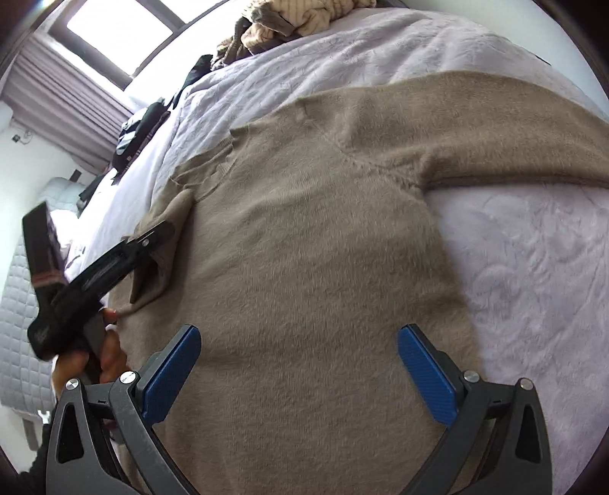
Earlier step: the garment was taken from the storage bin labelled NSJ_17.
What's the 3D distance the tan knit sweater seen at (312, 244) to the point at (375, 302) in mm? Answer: 57
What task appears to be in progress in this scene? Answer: A garment is apparently being folded or arranged with hand-held grippers.
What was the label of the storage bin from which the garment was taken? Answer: NSJ_17
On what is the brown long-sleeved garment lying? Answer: A pale quilted bed cover
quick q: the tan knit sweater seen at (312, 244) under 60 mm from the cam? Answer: No
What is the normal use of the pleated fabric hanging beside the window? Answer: Blocking light and providing privacy
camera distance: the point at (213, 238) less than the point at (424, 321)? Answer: No
